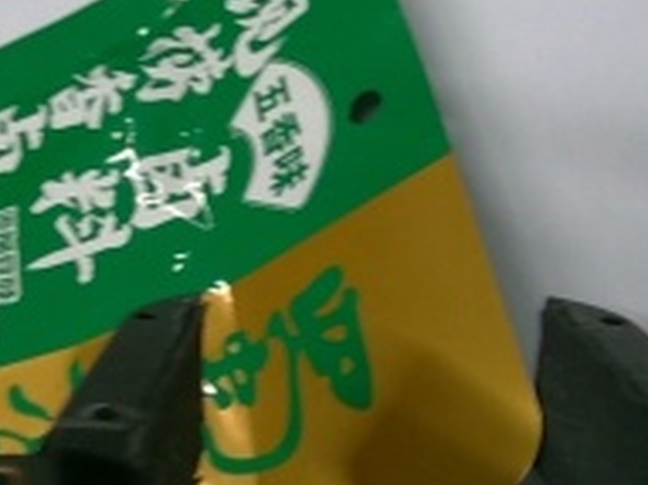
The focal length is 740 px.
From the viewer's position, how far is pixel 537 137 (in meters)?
0.143

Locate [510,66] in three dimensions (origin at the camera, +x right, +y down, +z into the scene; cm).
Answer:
(3.8, -3.5, 15.3)

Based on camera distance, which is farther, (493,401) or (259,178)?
(259,178)

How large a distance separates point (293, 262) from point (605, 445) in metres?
0.080

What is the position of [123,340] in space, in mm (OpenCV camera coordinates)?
(-25, 12, 90)

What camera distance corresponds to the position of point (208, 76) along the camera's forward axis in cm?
18.3

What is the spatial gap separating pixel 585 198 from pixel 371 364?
0.048 meters

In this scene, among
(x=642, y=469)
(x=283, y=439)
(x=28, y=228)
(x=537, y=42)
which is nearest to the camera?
(x=642, y=469)

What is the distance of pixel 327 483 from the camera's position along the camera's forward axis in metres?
0.125

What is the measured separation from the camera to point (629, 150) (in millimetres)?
134

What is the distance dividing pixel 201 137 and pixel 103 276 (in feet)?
0.131

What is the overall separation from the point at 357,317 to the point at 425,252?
0.055 ft

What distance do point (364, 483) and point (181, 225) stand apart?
73mm

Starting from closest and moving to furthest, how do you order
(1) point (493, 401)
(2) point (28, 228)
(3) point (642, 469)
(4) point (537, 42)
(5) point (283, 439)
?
(3) point (642, 469), (1) point (493, 401), (5) point (283, 439), (4) point (537, 42), (2) point (28, 228)

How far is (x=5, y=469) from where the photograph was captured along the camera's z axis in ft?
0.214

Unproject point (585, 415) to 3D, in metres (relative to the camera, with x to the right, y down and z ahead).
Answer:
(0.030, 0.020, 0.084)

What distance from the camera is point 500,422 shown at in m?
0.103

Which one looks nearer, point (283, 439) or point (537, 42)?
point (283, 439)

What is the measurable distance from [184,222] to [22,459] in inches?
4.03

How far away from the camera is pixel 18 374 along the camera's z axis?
0.528ft

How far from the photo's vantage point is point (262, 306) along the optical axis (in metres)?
0.147

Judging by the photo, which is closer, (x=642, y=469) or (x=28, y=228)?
(x=642, y=469)

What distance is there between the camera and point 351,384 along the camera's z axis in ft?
0.425
